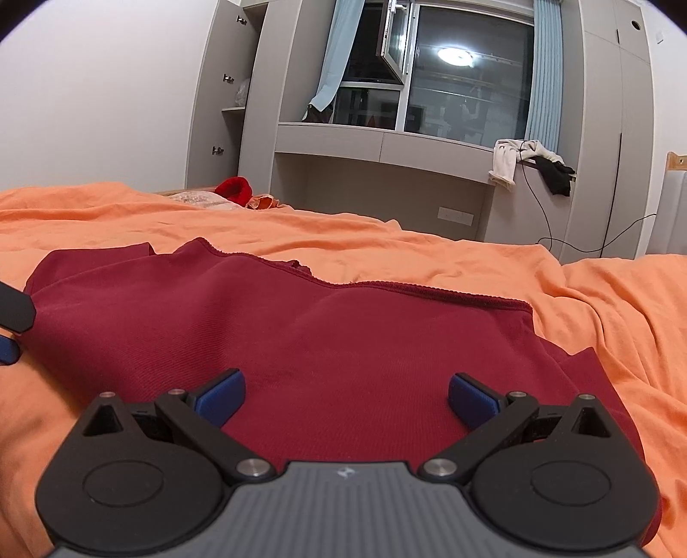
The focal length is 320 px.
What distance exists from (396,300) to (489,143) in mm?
2632

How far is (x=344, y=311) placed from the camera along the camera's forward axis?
25.5cm

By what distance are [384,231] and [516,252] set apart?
0.282 meters

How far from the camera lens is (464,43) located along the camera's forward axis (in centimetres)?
197.3

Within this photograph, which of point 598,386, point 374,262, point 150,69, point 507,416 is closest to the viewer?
point 507,416

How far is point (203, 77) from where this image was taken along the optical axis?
5.458 ft

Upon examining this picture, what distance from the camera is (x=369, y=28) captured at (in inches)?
77.43

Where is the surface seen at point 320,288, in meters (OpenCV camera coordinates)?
(-0.028, -0.012, 0.310)

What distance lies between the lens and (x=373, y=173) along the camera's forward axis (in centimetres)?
227.9

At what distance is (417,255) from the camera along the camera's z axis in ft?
1.764

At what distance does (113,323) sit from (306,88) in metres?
2.424

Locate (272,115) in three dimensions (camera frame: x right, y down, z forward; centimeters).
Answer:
(-52.3, -124.3, 183.6)

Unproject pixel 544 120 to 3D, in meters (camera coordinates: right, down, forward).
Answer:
(1.393, -1.288, 1.689)

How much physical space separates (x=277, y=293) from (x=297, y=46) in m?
2.296

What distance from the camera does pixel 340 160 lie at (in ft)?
7.581

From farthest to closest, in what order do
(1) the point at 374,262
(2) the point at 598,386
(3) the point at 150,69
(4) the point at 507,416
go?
(3) the point at 150,69, (1) the point at 374,262, (2) the point at 598,386, (4) the point at 507,416

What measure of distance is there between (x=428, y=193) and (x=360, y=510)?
2392 mm

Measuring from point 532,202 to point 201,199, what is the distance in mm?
1667

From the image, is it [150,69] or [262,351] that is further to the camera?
[150,69]

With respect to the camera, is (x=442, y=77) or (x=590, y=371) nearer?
(x=590, y=371)

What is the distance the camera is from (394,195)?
7.533 feet

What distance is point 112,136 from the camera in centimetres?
126.5

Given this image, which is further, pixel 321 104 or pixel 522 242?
pixel 321 104
